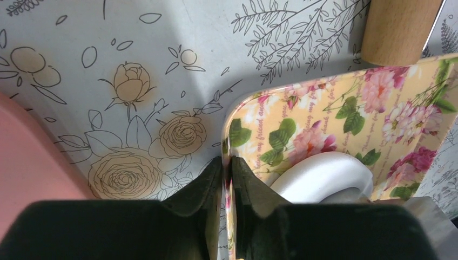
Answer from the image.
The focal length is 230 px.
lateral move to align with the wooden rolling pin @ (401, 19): Right: 8.9cm
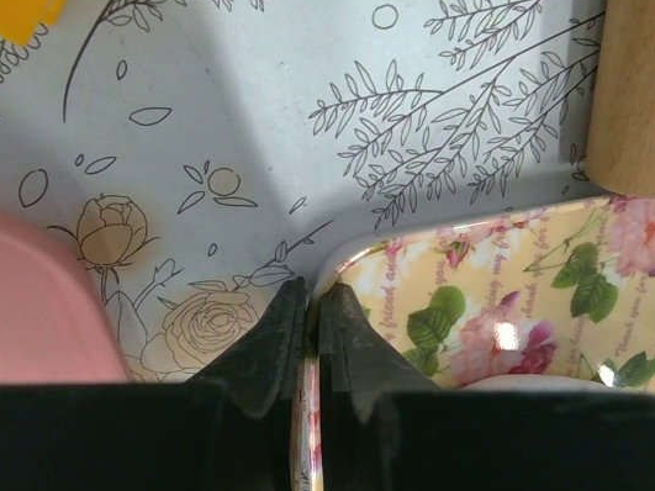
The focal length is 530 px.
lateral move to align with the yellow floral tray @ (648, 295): Right: 12.3cm
